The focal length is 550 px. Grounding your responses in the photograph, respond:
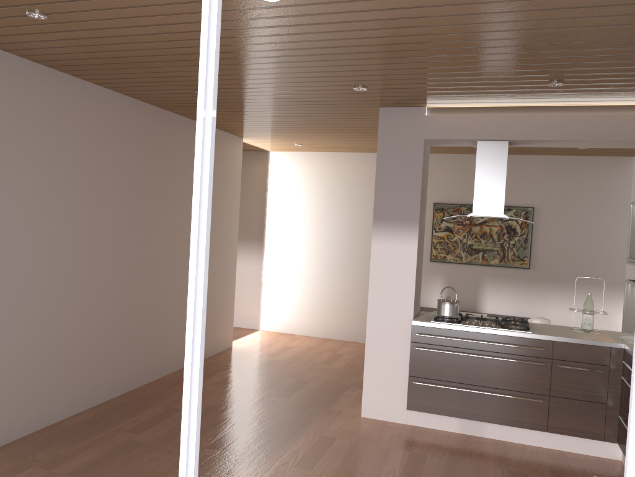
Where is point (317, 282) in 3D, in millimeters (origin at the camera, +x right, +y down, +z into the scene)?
(5, 649, 8044)

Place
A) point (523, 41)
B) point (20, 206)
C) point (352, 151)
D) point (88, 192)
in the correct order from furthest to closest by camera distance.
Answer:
1. point (352, 151)
2. point (88, 192)
3. point (20, 206)
4. point (523, 41)

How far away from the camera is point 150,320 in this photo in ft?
17.8

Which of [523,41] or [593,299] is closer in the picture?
[523,41]

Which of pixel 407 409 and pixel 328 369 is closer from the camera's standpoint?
pixel 407 409

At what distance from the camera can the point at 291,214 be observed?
8163 mm

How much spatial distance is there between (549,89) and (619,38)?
1060 millimetres

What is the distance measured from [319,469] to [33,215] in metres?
2.71

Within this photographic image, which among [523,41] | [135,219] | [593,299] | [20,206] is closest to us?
[523,41]

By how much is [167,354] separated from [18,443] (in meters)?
1.92

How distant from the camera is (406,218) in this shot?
4686 millimetres

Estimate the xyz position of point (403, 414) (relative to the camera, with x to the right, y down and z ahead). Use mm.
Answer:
(736, 1506, 4711)

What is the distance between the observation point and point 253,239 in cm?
837

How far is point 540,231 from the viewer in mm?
7081

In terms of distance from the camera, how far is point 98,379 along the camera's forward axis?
187 inches

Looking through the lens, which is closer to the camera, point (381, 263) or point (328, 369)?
point (381, 263)

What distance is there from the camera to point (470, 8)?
2522 mm

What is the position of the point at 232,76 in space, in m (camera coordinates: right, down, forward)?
(-0.61, -1.17, 3.99)

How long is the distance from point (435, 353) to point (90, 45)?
341 centimetres

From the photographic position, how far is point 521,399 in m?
4.34

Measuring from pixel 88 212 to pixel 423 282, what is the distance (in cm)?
459

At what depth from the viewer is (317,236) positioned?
804cm

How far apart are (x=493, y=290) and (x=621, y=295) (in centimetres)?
150
